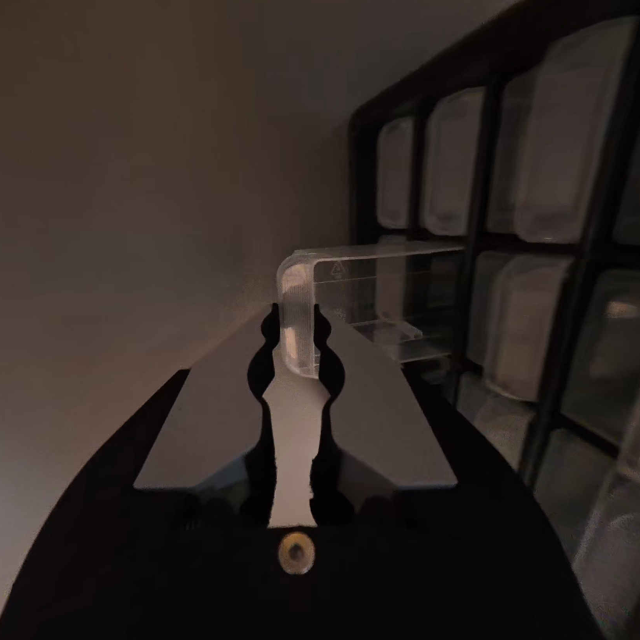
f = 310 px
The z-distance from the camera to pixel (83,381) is 20.7 centimetres.
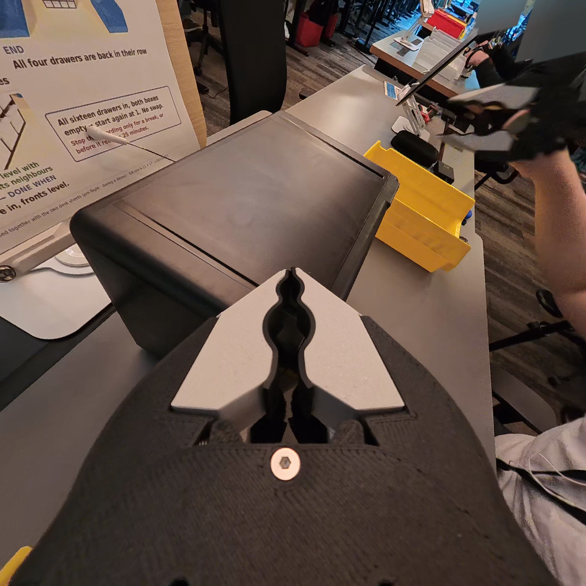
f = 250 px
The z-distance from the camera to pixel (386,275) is 51.4 centimetres.
